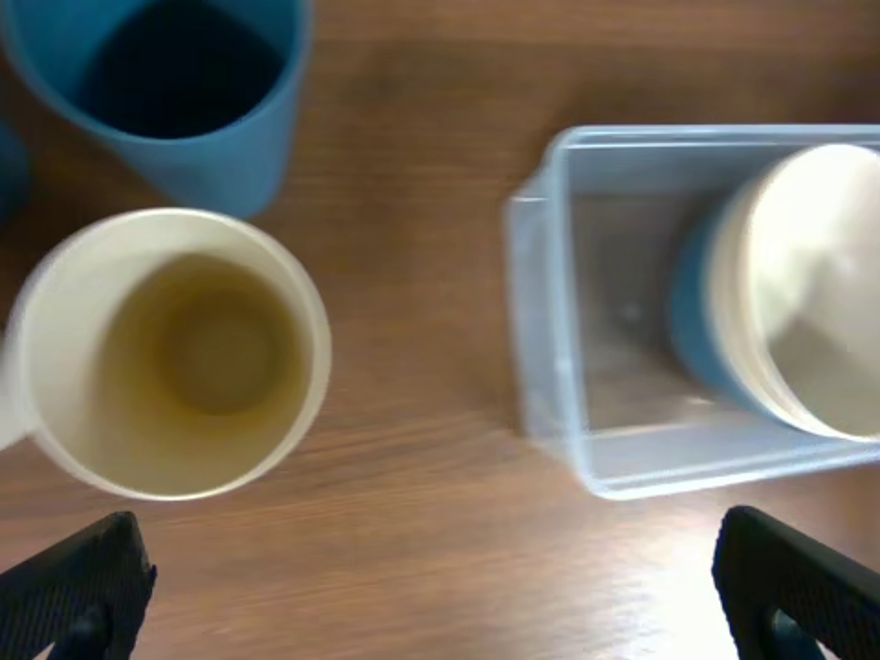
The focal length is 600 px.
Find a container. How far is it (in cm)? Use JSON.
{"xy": [649, 439], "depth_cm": 40.0}
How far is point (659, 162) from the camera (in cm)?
34.3
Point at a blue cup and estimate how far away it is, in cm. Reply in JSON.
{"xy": [169, 74], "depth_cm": 29.1}
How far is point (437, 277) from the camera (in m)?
0.377
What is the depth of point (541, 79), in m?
0.399
